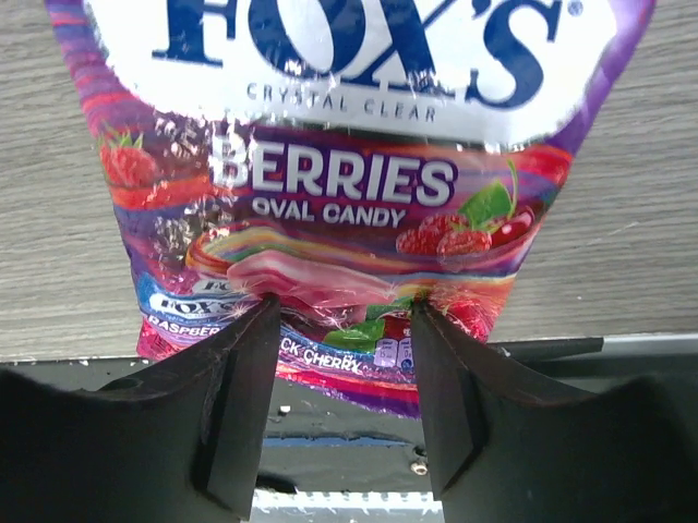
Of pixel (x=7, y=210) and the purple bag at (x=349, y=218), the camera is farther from pixel (x=7, y=210).
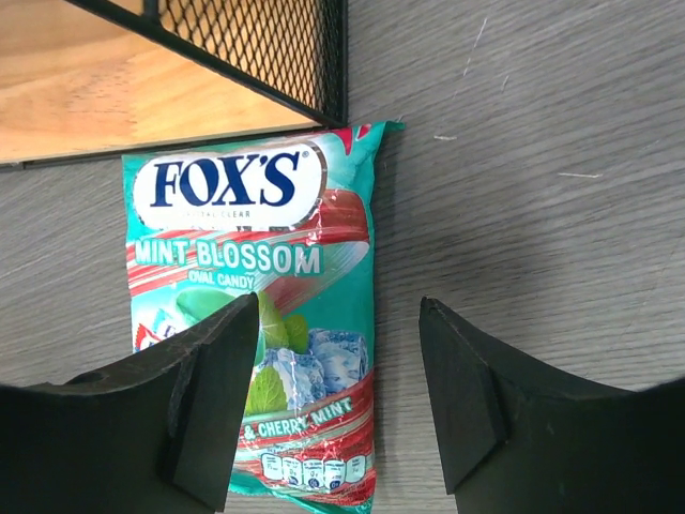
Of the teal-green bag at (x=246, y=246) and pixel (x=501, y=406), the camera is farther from the teal-green bag at (x=246, y=246).
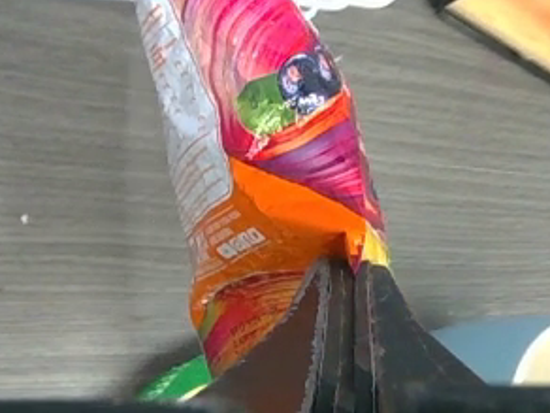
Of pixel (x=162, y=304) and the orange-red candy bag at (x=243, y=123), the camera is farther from pixel (x=162, y=304).
